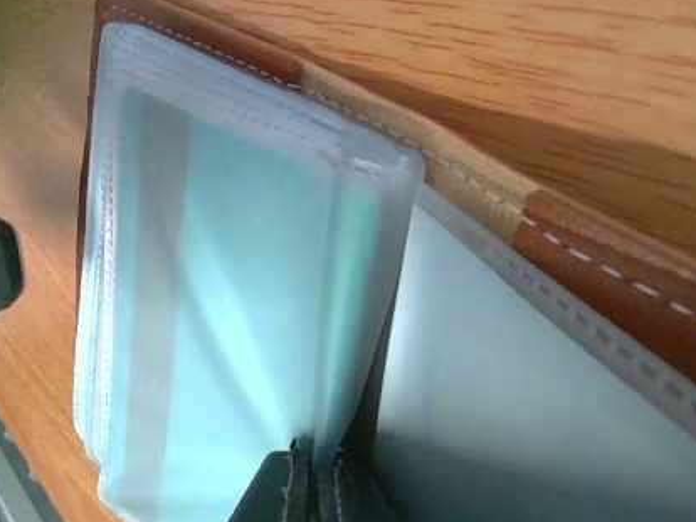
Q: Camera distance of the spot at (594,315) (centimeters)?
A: That's 6.2 centimeters.
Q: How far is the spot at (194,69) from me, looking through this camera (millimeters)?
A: 100 millimeters from the camera.
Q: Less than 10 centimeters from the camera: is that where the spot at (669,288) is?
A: Yes
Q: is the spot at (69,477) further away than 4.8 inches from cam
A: Yes
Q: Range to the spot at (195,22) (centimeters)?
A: About 11.1 centimeters.
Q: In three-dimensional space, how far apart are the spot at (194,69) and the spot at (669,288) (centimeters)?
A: Estimated: 7.3 centimeters.
